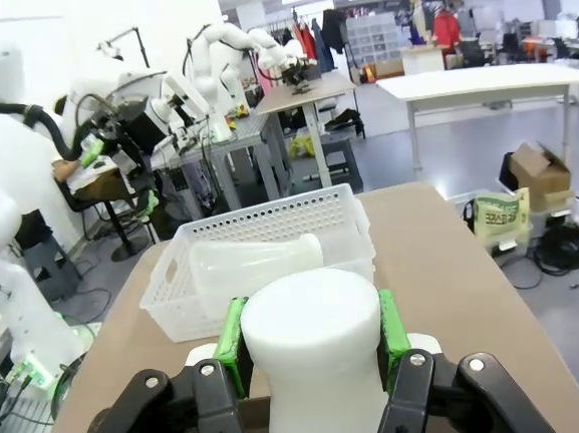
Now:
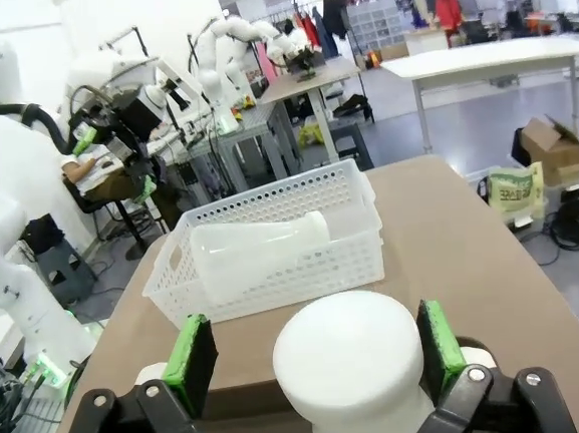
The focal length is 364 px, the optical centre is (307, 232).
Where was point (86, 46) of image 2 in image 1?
[86, 43]
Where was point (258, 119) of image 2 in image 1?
[251, 130]
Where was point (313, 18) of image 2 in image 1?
[312, 30]
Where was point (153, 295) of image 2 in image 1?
[150, 307]
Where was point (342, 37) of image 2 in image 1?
[339, 51]
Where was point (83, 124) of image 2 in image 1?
[91, 136]
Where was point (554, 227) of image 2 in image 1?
[538, 251]
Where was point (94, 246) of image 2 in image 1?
[81, 244]
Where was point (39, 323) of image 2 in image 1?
[29, 323]
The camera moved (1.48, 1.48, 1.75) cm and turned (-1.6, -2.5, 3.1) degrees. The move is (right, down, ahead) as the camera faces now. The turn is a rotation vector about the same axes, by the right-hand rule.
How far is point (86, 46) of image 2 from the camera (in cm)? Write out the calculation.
Same point in image 1: (86, 43)
Lens distortion: too large to triangulate
Depth by eye ≈ 326.2 cm
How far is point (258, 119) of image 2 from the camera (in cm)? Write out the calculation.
Same point in image 1: (251, 130)
Lens distortion: small
With the camera's turn undone = (251, 130) rotated by (1.6, 2.5, -3.1) degrees = (261, 122)
Parallax in x = 261 − 258 = 3 px, too small to triangulate
Depth by eye ≈ 214.2 cm
